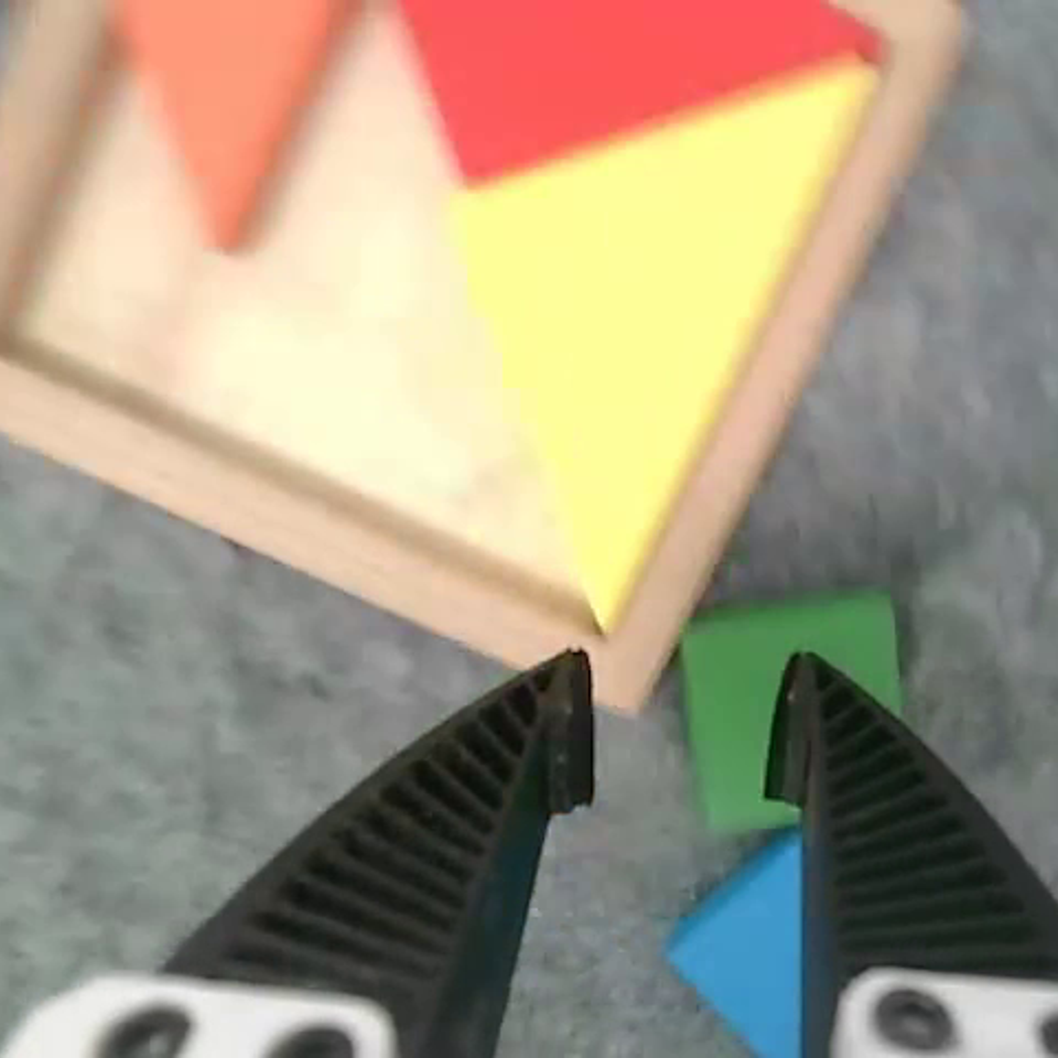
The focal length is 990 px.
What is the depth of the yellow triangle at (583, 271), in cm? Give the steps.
True size ~ 4.9 cm
Endpoints: (453, 208), (746, 351)
Size in pixels = sqrt((746 - 453)**2 + (351 - 208)**2) = 326 px
Depth = focal length * true size / size in pixels = 990 * 4.9 / 326 = 14.9 cm
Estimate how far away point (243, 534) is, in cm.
15.3
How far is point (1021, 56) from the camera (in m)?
0.164
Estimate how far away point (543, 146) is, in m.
0.149
